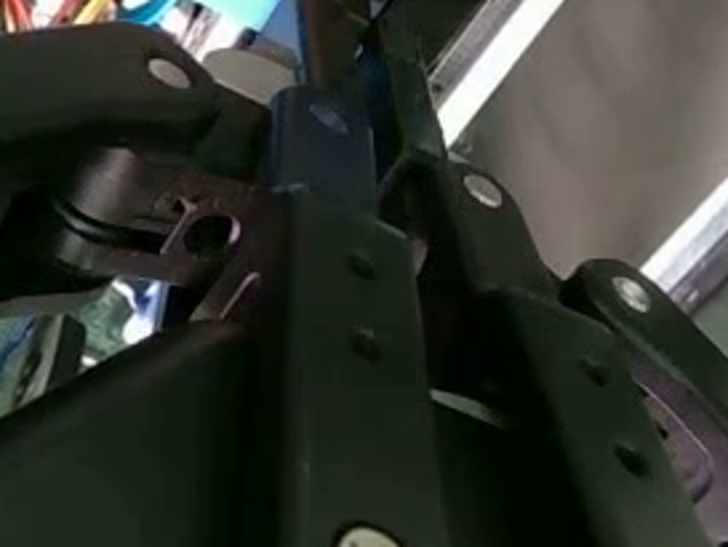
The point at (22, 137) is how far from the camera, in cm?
Around 9.1 centimeters
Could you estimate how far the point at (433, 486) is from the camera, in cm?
Around 7.6 centimeters
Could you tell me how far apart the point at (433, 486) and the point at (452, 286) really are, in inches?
Around 1.6 inches
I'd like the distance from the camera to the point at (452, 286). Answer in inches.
Around 4.5 inches
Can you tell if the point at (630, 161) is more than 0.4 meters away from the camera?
No
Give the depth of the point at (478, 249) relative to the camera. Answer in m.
Around 0.115 meters
